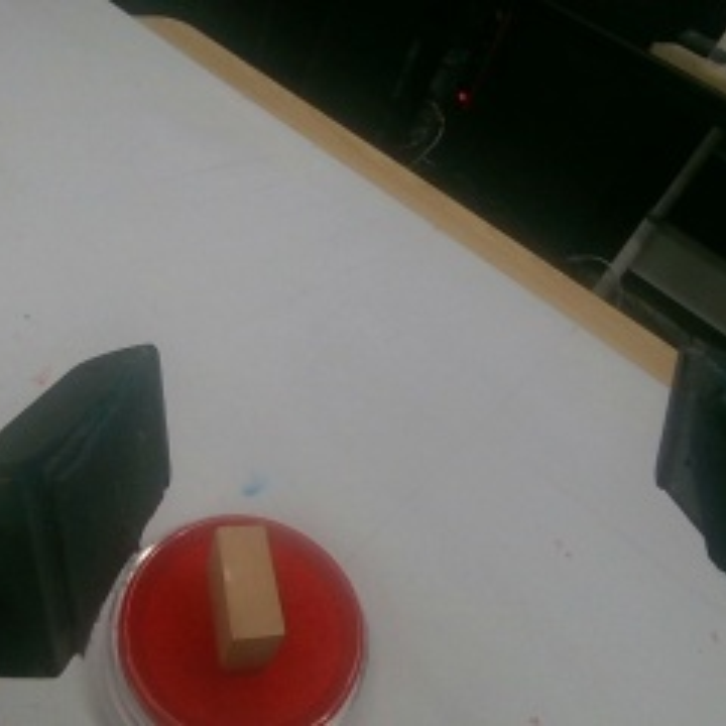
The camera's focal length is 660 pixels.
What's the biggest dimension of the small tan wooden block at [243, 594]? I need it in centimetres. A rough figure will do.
The actual length of the small tan wooden block at [243, 594] is close to 4 centimetres.

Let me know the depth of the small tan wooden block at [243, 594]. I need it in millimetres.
From the lens, the small tan wooden block at [243, 594] is about 182 millimetres away.

